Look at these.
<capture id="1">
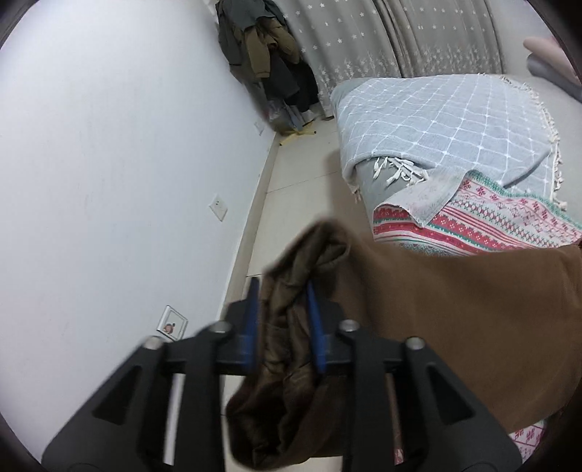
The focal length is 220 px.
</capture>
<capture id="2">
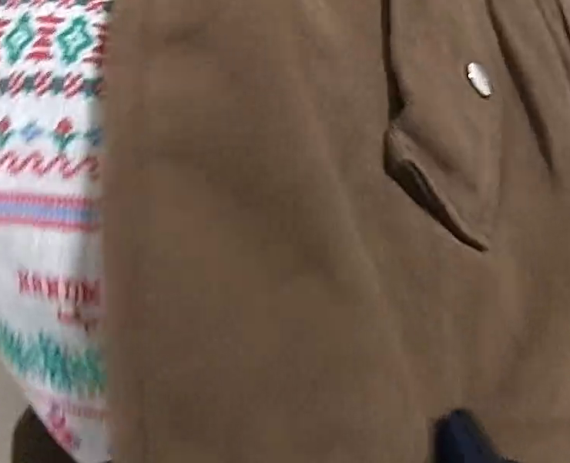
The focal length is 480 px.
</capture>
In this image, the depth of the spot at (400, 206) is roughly 12.7 cm.
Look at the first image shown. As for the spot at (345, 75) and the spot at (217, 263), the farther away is the spot at (345, 75).
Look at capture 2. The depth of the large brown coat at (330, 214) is 9.7 cm.
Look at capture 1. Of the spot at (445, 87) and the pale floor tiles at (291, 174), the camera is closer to the spot at (445, 87).
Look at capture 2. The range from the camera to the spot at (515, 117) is 17.4 cm.
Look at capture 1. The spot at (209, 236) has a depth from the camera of 87.4 cm.
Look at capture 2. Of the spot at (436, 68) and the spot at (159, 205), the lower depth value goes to the spot at (159, 205).
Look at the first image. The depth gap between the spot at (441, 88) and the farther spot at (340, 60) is 73.4 cm.
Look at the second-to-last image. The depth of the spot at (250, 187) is 124.4 cm.
